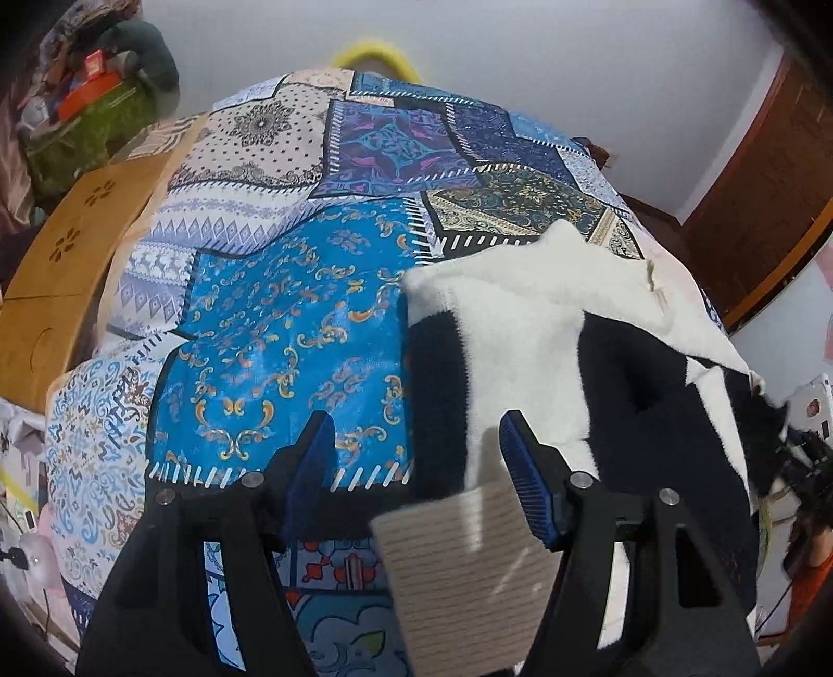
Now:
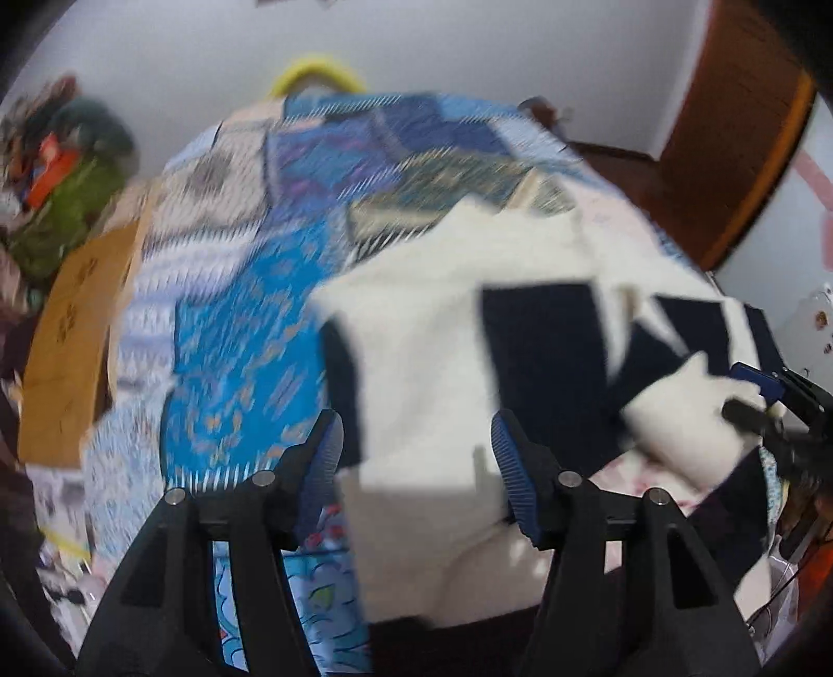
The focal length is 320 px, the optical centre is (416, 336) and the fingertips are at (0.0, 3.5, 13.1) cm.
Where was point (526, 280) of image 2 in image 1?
[615, 316]
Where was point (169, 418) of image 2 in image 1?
[167, 386]
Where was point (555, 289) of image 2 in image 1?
[636, 330]
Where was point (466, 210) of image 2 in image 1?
[564, 232]
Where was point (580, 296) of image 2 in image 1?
[658, 345]
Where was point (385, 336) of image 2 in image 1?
[493, 338]
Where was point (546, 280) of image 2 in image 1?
[631, 320]
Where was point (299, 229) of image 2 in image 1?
[366, 203]
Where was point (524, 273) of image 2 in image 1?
[613, 309]
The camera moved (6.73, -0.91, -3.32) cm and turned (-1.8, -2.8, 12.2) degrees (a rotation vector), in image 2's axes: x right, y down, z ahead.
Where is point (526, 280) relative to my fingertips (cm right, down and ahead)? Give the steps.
Same point in image 1: (615, 316)
Lens distortion: too large to triangulate
Depth ≈ 22.2 cm
Right of the camera ≈ 8.0 cm
Down from the camera ≈ -4.1 cm
From the fingertips = (right, down, depth) - fingertips = (8.0, -4.1, 22.2) - (0.0, 3.5, 13.1) = (8.0, -7.6, 9.1) cm
Would the fingertips close on that exact spot? no
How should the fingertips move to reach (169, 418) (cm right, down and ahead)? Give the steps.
Same point in image 1: (167, 386)
Lens distortion: too large to triangulate
Depth ≈ 22.6 cm
Right of the camera ≈ -23.2 cm
Down from the camera ≈ 7.7 cm
From the fingertips = (right, down, depth) - fingertips = (-23.2, 7.7, 22.6) - (0.0, 3.5, 13.1) = (-23.2, 4.2, 9.5) cm
Would the fingertips close on that exact spot? no
